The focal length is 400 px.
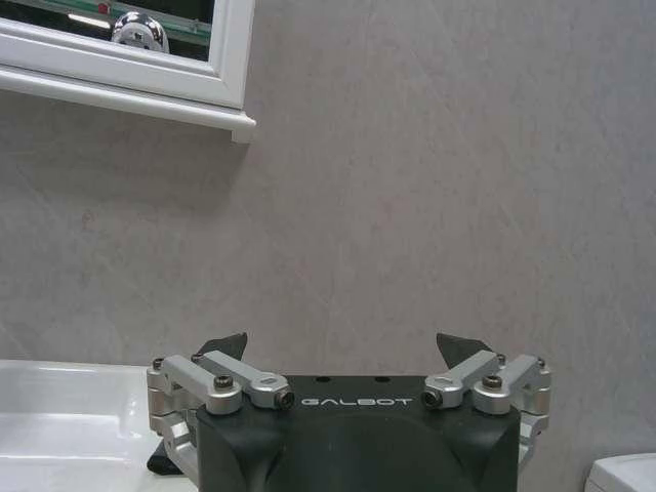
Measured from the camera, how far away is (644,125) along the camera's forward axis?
31.27 inches

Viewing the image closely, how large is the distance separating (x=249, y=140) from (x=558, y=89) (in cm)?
58.5

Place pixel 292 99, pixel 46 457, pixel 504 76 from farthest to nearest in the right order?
pixel 504 76 > pixel 292 99 > pixel 46 457

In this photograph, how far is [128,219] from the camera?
1.976 ft

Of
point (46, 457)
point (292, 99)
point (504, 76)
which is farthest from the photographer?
point (504, 76)

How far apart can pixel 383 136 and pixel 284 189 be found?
193 millimetres

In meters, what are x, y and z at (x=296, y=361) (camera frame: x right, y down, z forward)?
(-0.041, 0.196, 0.690)

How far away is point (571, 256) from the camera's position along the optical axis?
0.80 metres

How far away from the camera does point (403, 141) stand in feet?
2.27

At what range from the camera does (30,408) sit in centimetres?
57.8

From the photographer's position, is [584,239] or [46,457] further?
[584,239]

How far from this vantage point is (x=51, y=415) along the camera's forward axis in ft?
1.90

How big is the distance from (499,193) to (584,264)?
25.1cm

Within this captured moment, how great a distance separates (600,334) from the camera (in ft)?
2.74

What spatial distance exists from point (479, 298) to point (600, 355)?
32.6cm

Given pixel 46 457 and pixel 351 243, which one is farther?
pixel 351 243

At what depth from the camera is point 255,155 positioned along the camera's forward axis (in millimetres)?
637

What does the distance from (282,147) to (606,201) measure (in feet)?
2.16

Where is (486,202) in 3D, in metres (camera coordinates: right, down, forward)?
(0.308, -0.084, 0.745)

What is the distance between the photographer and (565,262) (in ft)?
2.62

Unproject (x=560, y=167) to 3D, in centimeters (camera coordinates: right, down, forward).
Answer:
(46.3, -15.4, 76.9)

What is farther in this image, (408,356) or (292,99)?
(408,356)

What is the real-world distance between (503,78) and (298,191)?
0.43 metres
